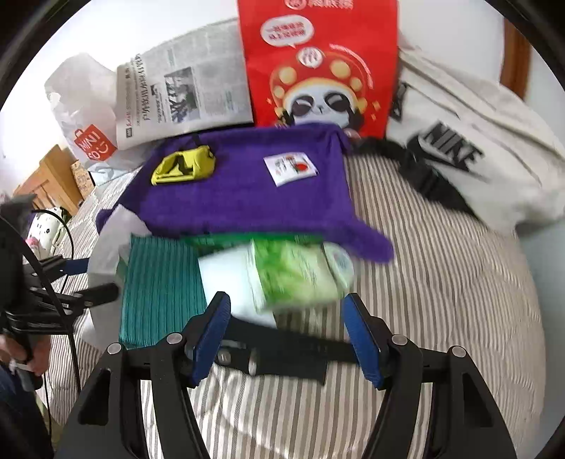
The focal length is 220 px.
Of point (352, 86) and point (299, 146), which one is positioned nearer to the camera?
point (352, 86)

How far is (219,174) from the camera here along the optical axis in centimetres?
30.9

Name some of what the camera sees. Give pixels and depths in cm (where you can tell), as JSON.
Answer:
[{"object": "yellow pouch", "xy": [183, 166], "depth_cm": 30.8}, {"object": "small white sachet", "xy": [290, 167], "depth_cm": 29.6}, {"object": "white Nike bag", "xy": [470, 148]}, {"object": "green-and-white pack", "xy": [292, 272], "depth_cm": 16.3}, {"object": "red panda bag", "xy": [317, 67], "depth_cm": 24.2}, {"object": "purple towel", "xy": [240, 191], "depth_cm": 28.3}]

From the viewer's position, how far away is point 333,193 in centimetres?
23.8

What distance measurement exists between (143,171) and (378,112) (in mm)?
404

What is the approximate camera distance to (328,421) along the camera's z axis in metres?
0.128

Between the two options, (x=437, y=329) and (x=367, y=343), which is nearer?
(x=367, y=343)

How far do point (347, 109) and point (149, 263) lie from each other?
33.6 cm

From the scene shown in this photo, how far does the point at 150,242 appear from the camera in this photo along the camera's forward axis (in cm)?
17.9

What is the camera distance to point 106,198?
33.7 centimetres

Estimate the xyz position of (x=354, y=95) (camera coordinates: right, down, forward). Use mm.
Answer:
(102, -220, 265)

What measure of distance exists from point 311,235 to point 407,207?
0.518 ft

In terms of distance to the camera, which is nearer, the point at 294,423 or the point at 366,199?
the point at 294,423

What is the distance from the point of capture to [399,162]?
30.8 cm

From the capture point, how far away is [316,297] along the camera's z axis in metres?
0.160

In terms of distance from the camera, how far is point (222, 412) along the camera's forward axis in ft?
0.445

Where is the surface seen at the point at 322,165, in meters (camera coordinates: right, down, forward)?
(0.052, -0.110, 0.303)

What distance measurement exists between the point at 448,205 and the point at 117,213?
0.432 metres
